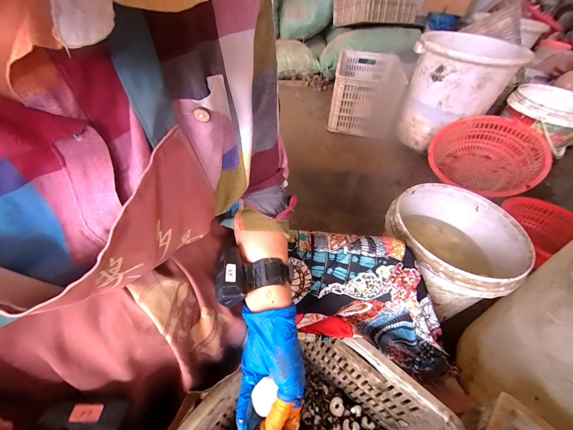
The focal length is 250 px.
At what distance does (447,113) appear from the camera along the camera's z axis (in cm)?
129.3

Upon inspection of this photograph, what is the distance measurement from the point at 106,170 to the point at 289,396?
0.274 meters

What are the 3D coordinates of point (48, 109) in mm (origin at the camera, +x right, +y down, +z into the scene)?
(-130, -58, 136)

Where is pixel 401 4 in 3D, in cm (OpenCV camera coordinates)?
(98.5, -181.3, 213.2)

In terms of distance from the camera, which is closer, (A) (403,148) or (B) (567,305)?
(B) (567,305)

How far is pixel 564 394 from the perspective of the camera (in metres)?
0.378

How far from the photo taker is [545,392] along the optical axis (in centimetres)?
40.5

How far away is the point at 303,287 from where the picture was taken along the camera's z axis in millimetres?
404

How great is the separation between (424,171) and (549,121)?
0.468 metres

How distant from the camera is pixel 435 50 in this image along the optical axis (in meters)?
1.188

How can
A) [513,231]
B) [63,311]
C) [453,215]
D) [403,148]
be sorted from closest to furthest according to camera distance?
[63,311]
[513,231]
[453,215]
[403,148]

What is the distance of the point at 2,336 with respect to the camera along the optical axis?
0.232 metres

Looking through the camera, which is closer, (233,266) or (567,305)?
(233,266)

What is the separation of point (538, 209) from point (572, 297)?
816 mm

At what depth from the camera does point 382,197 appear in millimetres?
1182

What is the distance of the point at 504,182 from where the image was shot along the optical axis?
3.619ft

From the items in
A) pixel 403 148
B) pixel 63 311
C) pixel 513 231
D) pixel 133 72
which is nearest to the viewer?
pixel 133 72

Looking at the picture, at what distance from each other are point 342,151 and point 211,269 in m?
1.344

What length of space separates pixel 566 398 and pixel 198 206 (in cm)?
59.8

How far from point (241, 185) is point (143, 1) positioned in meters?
0.173

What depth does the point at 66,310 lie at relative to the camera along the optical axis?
0.783 ft

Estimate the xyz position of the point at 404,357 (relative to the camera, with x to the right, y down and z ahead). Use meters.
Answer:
(0.246, 0.297, 0.517)
